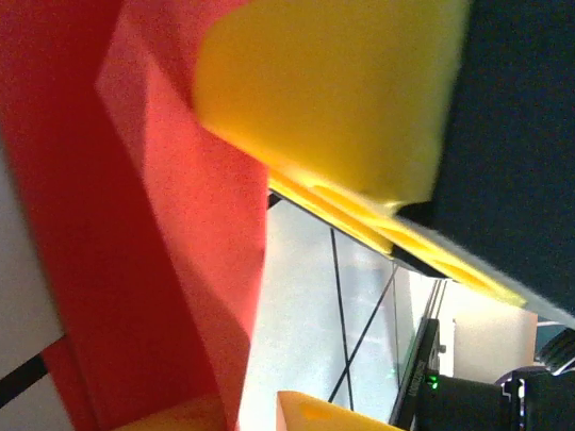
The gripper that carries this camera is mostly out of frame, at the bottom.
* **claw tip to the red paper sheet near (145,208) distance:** 0.051m
